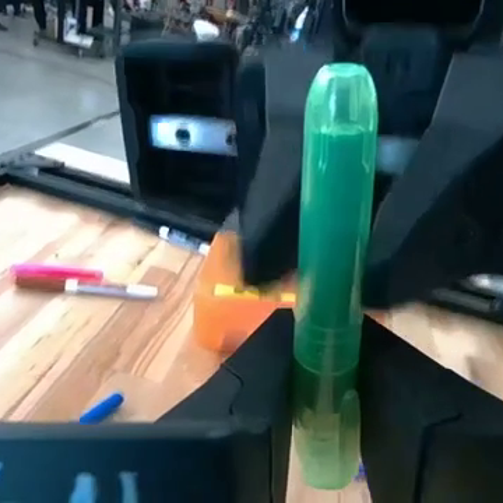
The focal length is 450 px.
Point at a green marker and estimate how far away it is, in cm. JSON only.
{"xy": [341, 102], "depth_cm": 6.6}
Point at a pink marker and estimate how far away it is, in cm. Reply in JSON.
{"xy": [52, 271], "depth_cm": 46.2}
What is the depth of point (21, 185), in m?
0.61
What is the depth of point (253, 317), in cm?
41.7
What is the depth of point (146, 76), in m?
0.15
